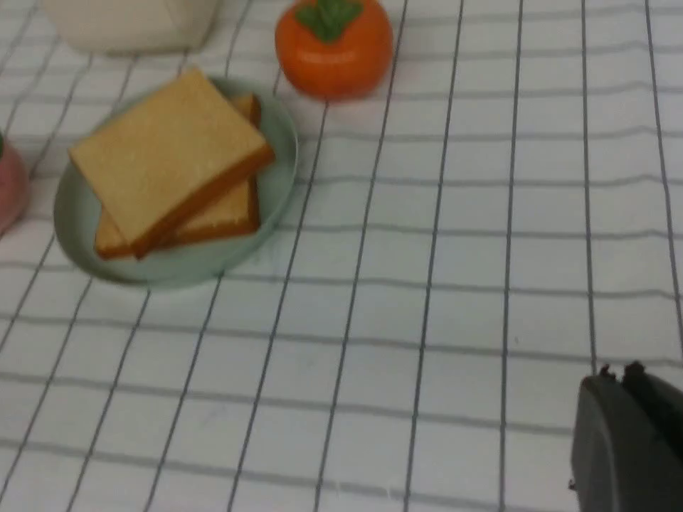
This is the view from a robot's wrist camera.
The straight-line distance between the surface at x=200, y=451 and the surface at x=11, y=200 is 25.0cm.
The surface at x=382, y=188 sits 46.0cm from the camera.
The surface at x=619, y=235 lies at roughly 39.6cm from the camera.
The surface at x=149, y=115 appears at a camera distance of 48.8cm.
The camera sees the surface at x=11, y=200 at a depth of 49.2cm.
The surface at x=376, y=174 appears at a camera distance of 46.8cm.
In terms of distance to the camera, between the surface at x=489, y=34 and the surface at x=200, y=451 the larger belongs to the surface at x=489, y=34.
